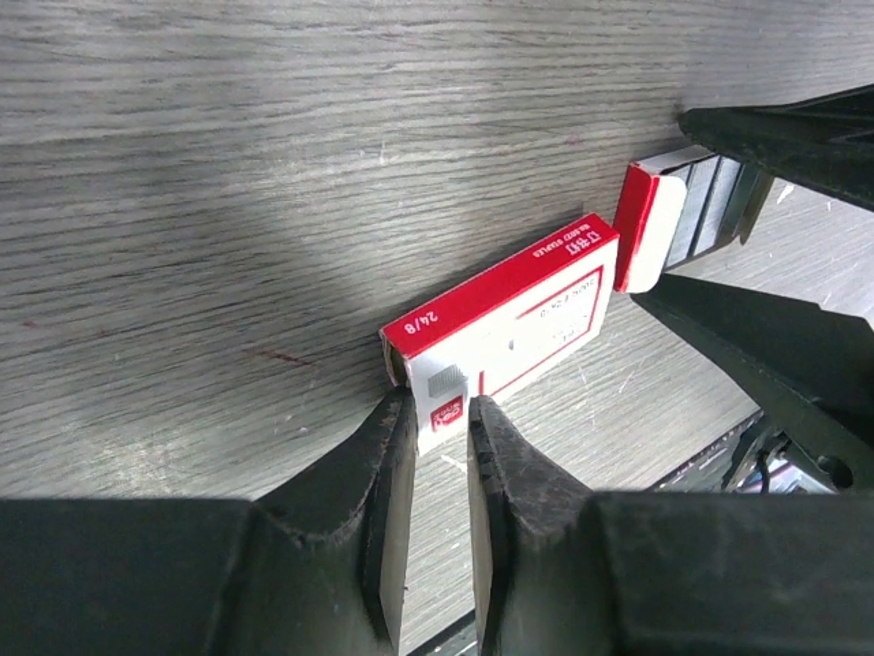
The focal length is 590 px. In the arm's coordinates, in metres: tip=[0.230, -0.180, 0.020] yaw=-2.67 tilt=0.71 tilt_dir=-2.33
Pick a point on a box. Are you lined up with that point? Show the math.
Box: at (469, 347)
Where the gripper would land if it went straight down: (436, 402)
Error right in the image ≈ 0.007 m
Error up in the image ≈ 0.016 m
Image right, in the arm's axes = (cos(yaw), sin(yaw)) = (cos(-2.67), sin(-2.67)) = (-0.891, -0.454)
Image up, in the arm's axes = (-sin(yaw), cos(yaw)) = (0.454, -0.891)
Move = error right · image right + error up · image up = 0.007 · (-0.891, -0.454) + 0.016 · (0.454, -0.891) = (0.001, -0.017) m
Goal = tip + move = (0.230, -0.180) + (0.001, -0.017) = (0.231, -0.197) m
Length of the move = √(0.001² + (-0.017)²) = 0.017 m
Lined up (within 0.02 m)? 0.017 < 0.02, so yes
